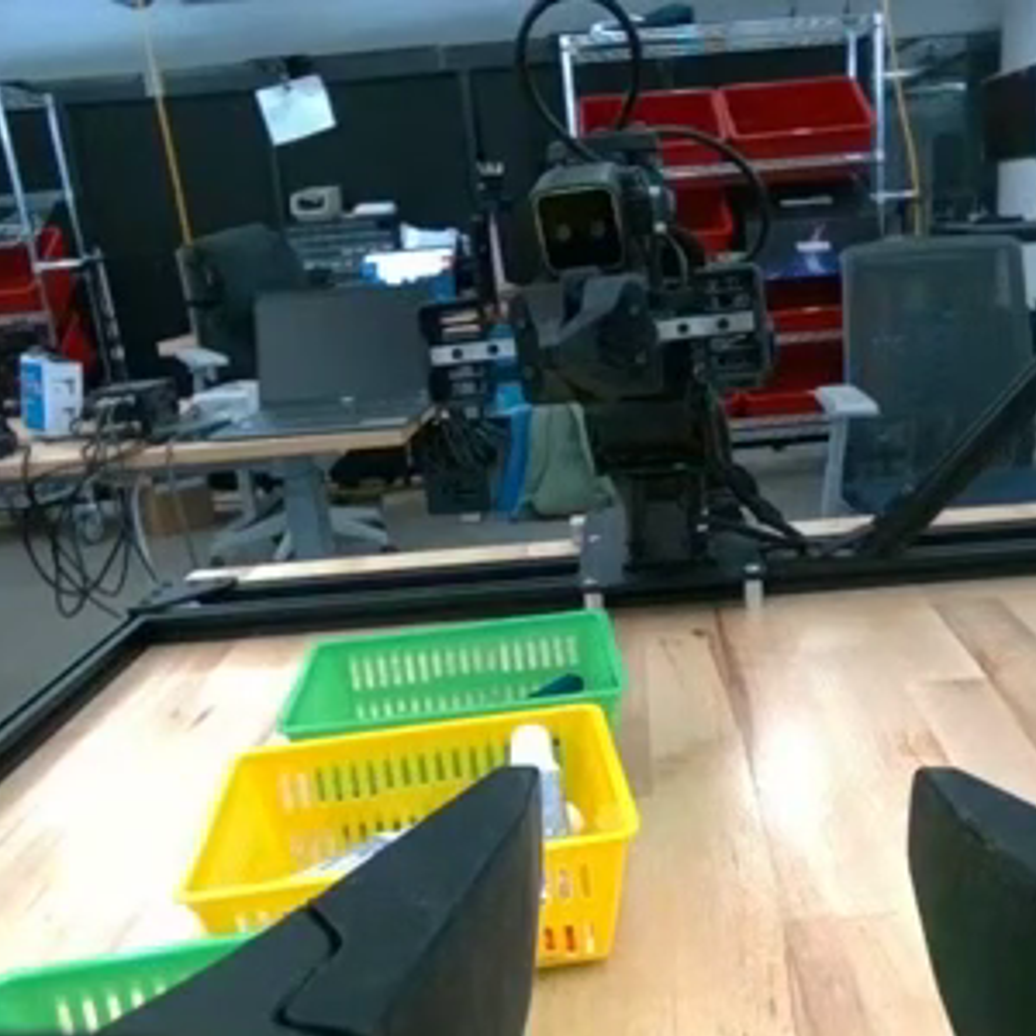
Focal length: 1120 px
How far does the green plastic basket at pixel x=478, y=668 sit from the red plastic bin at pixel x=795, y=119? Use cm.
Approx. 340.6 cm
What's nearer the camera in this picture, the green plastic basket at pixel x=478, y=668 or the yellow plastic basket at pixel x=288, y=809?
The yellow plastic basket
